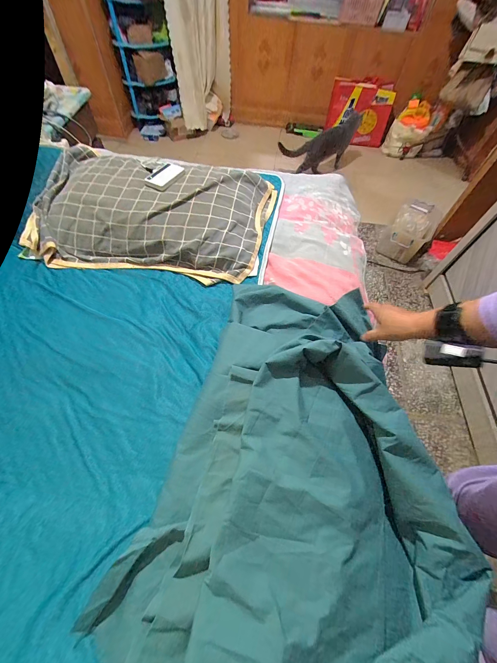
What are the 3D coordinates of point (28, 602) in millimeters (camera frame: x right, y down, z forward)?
(-303, 374, 374)

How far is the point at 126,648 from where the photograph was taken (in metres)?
0.335

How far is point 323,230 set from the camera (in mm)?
774

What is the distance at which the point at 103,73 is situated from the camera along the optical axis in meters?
1.786

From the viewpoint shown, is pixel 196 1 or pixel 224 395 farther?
pixel 196 1

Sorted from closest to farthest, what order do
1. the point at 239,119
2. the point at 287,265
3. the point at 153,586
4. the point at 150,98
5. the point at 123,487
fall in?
the point at 153,586 < the point at 123,487 < the point at 287,265 < the point at 150,98 < the point at 239,119

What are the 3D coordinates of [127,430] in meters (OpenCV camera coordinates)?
(-0.225, 0.184, 0.503)

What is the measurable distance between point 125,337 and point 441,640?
0.694 m

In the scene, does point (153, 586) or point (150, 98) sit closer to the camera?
point (153, 586)

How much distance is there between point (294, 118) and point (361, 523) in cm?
269.7

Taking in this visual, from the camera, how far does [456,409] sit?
3.609 ft

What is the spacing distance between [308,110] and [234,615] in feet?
9.204

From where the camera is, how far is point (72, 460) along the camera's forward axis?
1.572 ft

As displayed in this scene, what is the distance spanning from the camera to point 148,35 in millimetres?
1777

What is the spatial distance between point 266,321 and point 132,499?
39.6 cm

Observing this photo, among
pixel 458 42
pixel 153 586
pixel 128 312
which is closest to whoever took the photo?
pixel 153 586

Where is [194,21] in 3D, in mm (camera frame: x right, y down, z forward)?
(-348, -1996, 1744)

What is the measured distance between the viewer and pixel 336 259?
729 mm

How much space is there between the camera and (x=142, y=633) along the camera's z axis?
0.337 meters

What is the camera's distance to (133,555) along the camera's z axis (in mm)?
367

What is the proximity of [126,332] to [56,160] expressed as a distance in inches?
24.91

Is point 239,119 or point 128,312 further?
point 239,119

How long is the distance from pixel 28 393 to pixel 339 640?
645mm
